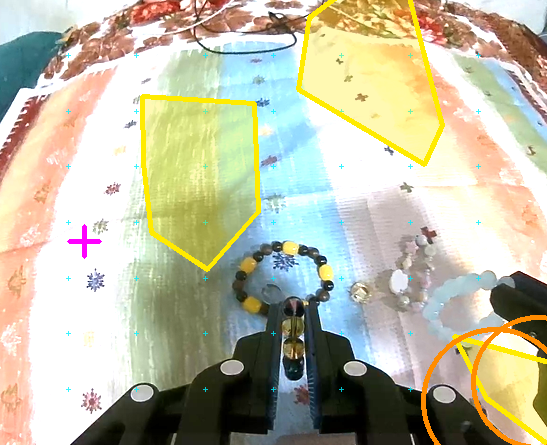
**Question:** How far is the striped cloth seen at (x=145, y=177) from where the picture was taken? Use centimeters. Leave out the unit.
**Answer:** 30.9

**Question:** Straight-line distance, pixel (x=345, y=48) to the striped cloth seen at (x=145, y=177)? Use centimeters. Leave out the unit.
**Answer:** 42.0

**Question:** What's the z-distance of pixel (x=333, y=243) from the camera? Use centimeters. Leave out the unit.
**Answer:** 26.0

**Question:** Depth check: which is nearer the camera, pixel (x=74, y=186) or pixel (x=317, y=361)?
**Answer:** pixel (x=317, y=361)

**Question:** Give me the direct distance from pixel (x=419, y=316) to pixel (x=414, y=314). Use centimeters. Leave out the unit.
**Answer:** 0.4

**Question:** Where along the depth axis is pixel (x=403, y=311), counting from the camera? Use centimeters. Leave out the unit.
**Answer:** 22.3

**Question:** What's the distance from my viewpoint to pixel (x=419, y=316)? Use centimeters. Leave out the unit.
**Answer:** 21.9

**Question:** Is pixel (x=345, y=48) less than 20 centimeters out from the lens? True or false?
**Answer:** false

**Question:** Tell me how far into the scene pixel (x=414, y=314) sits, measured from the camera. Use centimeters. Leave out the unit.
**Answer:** 22.0

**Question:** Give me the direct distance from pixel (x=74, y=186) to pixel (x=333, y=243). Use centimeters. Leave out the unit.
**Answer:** 32.2

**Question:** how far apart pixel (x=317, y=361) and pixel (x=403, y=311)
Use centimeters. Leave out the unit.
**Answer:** 17.9

